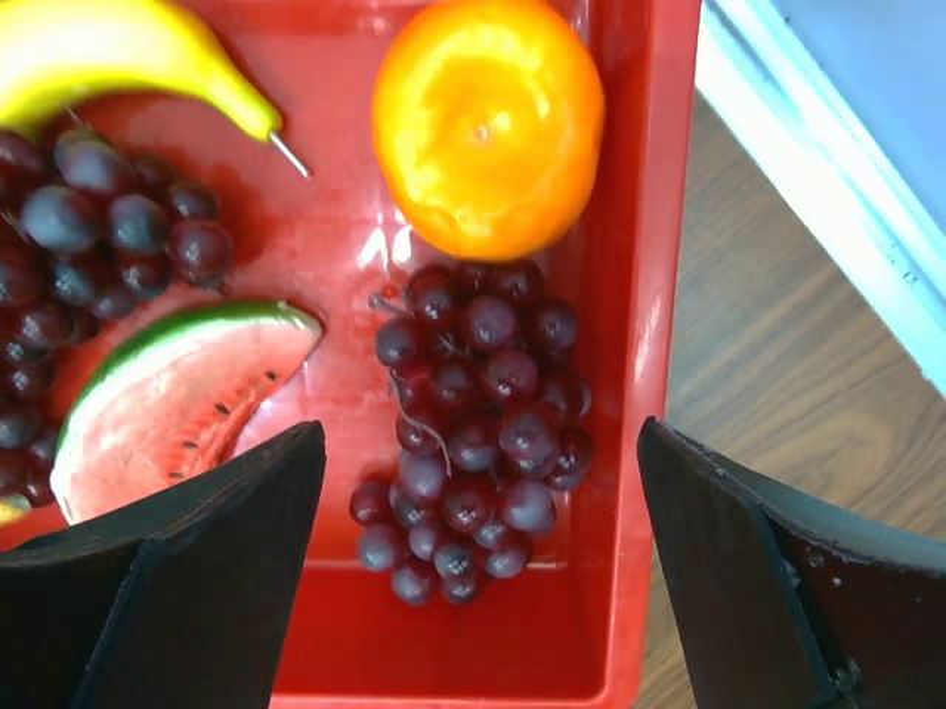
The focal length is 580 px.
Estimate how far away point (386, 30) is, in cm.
22.3
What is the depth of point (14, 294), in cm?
19.0
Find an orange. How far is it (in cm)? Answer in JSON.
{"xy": [488, 102], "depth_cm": 17.9}
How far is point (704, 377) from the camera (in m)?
0.263
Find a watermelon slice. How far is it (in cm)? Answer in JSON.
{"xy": [163, 412], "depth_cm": 24.0}
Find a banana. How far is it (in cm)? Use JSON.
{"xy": [67, 50], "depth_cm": 19.9}
